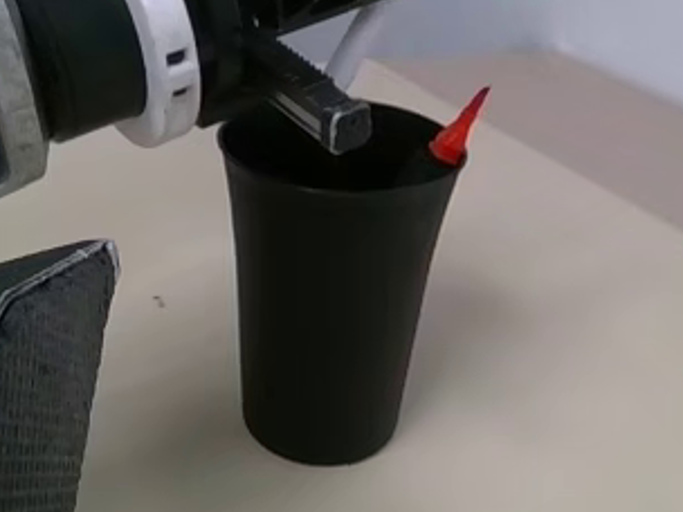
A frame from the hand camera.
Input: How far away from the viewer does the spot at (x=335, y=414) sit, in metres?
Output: The camera is 0.301 metres from the spot at (x=335, y=414).
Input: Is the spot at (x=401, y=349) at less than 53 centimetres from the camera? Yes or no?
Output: Yes.
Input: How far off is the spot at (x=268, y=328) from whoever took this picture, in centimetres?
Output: Close to 29.1 centimetres.
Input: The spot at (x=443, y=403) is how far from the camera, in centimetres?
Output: 34.5 centimetres from the camera.
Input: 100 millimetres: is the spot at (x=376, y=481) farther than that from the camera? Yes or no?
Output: Yes.
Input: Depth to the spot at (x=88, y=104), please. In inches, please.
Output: The camera is 7.7 inches from the spot at (x=88, y=104).
